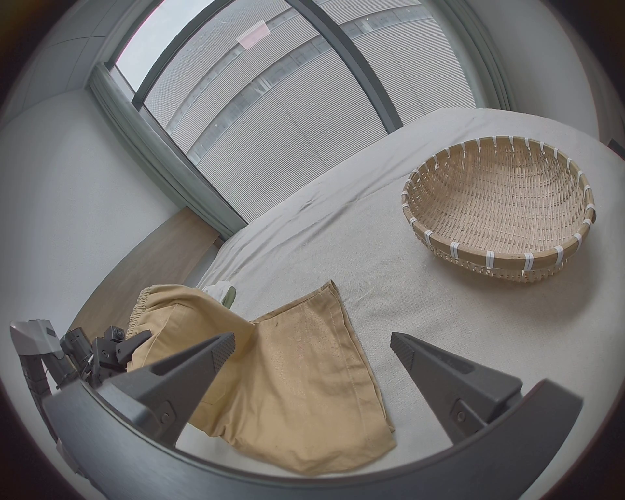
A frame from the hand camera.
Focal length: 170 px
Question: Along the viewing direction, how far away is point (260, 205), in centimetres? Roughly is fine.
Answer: 133 cm

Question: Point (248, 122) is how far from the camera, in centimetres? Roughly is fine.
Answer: 98 cm

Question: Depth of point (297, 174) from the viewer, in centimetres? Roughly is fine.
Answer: 118 cm

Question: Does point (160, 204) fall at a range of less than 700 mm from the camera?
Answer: Nope

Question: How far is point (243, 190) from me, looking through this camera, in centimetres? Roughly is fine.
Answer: 127 cm

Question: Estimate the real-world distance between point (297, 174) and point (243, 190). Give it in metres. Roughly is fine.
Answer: 0.46 m

